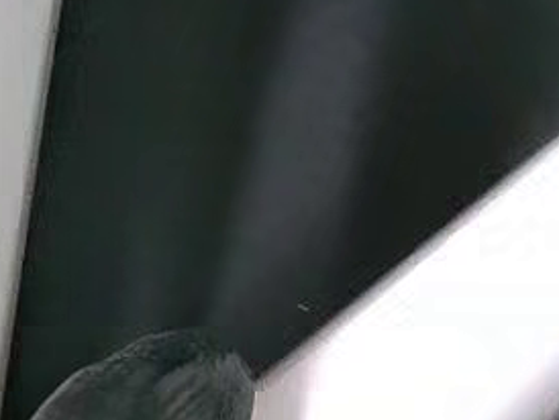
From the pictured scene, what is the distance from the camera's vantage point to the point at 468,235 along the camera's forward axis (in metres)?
0.137

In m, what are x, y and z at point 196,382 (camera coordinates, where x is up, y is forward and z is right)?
(-0.018, 0.086, -0.008)

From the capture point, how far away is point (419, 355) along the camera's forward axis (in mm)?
126

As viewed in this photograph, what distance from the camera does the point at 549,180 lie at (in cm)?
14.5

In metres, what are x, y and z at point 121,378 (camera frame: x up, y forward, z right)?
(-0.016, 0.079, -0.015)

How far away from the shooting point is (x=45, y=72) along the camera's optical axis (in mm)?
194

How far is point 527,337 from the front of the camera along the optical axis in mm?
127

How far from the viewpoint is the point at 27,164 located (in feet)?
0.584

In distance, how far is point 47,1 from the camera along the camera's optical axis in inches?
7.78

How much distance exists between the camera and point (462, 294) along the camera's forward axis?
13.1 cm

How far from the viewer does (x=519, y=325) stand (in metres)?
0.128
